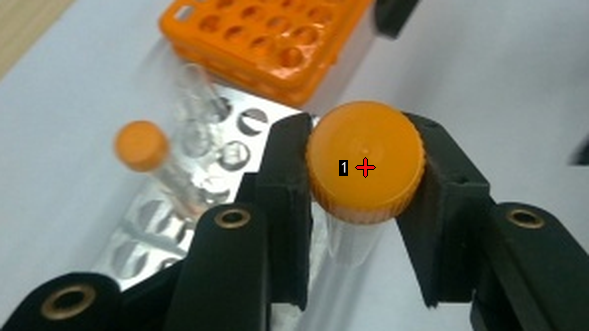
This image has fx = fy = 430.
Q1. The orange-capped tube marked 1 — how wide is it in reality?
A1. It measures about 2.2 centimeters.

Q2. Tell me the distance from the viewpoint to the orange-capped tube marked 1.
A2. About 8.2 centimeters.

